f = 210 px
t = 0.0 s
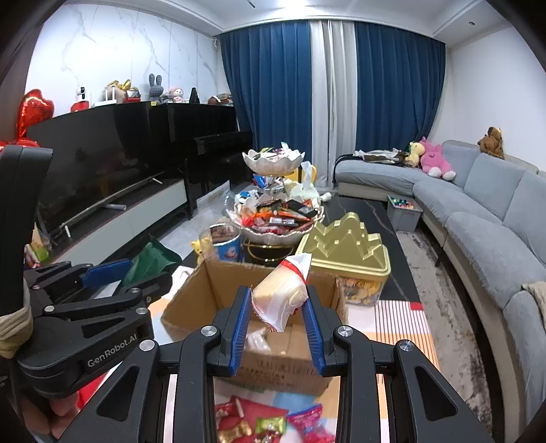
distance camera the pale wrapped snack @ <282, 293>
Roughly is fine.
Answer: 0.1 m
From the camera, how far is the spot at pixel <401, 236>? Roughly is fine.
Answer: 1.5 m
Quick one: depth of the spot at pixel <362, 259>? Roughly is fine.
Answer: 0.4 m
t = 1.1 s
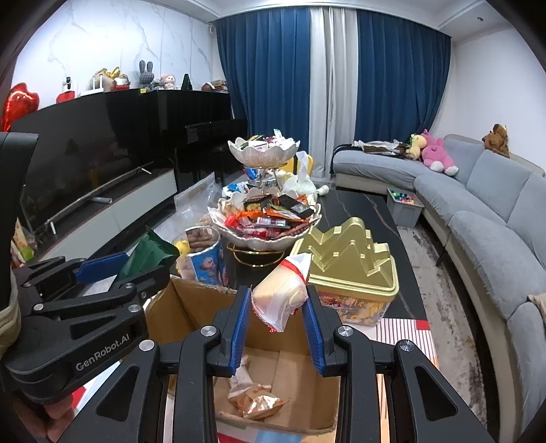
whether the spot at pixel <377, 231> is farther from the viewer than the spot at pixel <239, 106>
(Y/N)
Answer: N
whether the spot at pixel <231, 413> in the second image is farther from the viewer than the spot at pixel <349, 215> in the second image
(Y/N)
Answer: N
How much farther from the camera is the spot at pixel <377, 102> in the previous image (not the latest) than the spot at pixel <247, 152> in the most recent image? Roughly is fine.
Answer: 1.5 m
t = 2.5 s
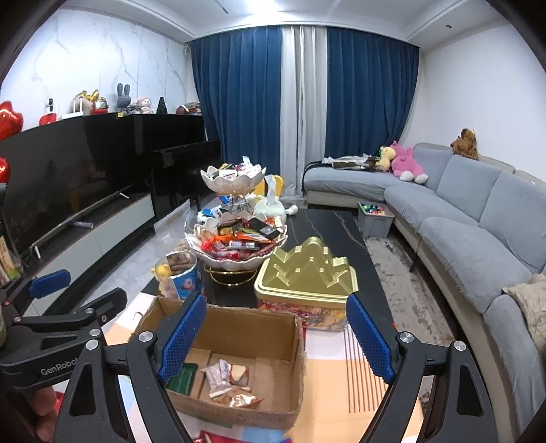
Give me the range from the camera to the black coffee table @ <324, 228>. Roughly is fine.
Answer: 0.9 m
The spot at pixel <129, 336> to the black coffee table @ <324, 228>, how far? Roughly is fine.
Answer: 0.8 m
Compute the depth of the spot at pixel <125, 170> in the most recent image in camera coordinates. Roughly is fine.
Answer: 1.4 m
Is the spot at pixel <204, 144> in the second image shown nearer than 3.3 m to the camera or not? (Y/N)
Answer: Y
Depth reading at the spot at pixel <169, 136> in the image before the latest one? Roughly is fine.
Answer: 1.4 m
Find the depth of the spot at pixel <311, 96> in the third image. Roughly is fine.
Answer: 2.1 m
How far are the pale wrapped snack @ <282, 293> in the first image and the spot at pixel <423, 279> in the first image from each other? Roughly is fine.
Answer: 1.3 m
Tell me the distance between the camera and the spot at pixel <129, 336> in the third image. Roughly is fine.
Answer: 0.4 m
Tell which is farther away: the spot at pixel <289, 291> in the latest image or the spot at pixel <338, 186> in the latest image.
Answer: The spot at pixel <338, 186> in the latest image
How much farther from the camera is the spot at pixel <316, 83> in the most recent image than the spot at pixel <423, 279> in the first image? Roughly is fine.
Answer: 1.0 m
